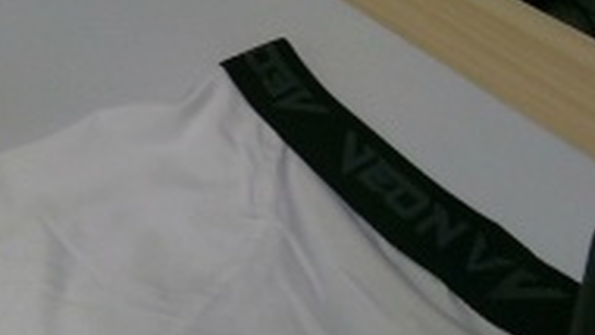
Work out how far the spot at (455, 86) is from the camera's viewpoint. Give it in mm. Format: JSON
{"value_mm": 349}
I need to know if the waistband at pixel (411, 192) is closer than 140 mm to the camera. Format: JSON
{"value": false}
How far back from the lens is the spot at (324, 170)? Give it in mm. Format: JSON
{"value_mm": 305}
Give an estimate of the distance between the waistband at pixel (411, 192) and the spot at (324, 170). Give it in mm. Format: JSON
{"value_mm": 37}
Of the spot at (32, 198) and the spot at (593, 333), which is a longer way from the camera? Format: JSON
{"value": "spot at (32, 198)"}
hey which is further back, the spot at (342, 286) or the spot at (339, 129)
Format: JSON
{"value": "spot at (339, 129)"}
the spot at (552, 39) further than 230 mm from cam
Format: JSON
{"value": true}
